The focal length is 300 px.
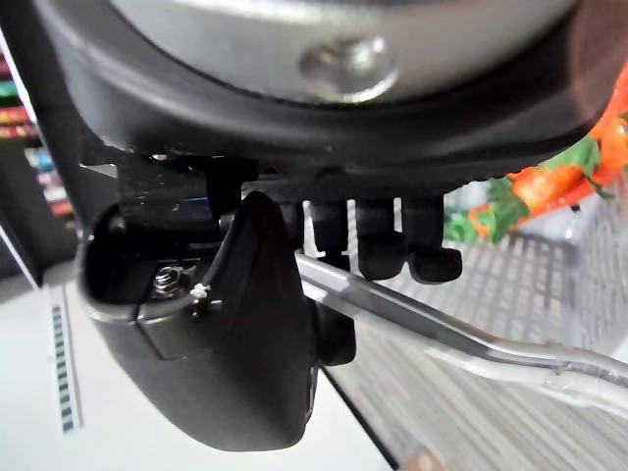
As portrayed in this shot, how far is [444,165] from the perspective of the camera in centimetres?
6.1

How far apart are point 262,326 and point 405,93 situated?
52mm

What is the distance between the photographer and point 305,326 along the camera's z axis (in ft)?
0.278

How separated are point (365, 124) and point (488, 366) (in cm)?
8.5

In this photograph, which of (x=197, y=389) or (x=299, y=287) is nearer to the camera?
(x=197, y=389)

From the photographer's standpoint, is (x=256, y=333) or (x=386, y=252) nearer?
(x=256, y=333)

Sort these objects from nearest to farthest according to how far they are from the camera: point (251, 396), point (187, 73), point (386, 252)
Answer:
point (187, 73), point (251, 396), point (386, 252)

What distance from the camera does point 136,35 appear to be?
4.1cm

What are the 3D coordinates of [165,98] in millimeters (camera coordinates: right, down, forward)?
(-24, -22, 45)

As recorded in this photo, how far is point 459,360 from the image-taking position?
0.094 metres

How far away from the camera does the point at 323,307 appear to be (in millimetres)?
116

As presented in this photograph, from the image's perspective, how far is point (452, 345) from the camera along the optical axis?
0.321 ft

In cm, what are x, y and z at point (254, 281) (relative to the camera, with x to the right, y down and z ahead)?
(-1.3, 0.8, 6.1)

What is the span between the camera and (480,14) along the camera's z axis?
42 millimetres

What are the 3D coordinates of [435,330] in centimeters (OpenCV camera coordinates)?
(3.9, 3.0, 10.0)

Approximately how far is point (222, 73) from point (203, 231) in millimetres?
31

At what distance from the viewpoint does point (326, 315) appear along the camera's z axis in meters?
0.117

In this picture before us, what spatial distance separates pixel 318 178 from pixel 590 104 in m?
0.054

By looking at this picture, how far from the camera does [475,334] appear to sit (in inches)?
4.04

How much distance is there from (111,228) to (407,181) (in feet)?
0.220

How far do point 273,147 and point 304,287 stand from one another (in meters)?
0.068

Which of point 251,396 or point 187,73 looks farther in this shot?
point 251,396

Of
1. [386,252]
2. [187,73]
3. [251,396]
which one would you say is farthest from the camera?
[386,252]
